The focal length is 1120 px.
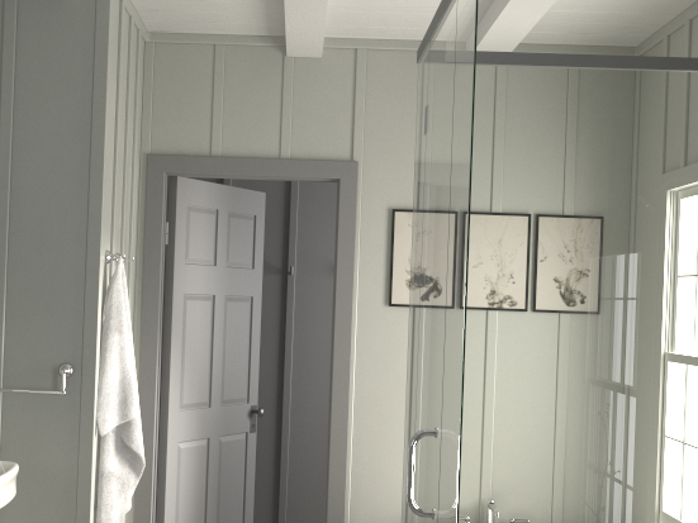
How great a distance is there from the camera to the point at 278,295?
6631mm

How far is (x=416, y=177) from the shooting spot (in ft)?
11.9

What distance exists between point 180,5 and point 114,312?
1406 mm

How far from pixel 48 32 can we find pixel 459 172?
228 centimetres

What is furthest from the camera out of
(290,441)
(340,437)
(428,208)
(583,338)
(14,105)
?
(290,441)

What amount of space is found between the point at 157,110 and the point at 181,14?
534 mm

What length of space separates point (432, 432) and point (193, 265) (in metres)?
2.86

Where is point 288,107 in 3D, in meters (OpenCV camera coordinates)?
(-0.29, -0.74, 5.35)

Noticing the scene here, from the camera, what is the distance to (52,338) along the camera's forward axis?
426 centimetres

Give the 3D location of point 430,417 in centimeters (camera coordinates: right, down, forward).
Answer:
(21, 42, 300)

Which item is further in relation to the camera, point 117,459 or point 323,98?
point 323,98

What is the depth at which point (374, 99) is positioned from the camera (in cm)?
538

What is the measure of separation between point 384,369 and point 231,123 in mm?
1380

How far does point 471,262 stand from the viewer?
97.4 inches

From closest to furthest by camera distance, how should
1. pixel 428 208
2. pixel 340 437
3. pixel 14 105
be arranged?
pixel 428 208 < pixel 14 105 < pixel 340 437

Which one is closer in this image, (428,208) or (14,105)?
(428,208)

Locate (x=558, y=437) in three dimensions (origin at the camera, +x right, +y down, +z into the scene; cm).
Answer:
(45, 38, 247)

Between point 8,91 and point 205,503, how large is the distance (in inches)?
94.5

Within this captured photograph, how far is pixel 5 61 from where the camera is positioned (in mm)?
4274

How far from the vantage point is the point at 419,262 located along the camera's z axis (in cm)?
341

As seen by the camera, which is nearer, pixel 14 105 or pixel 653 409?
pixel 653 409

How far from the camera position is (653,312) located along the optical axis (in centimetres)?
249

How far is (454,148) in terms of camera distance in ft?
9.02
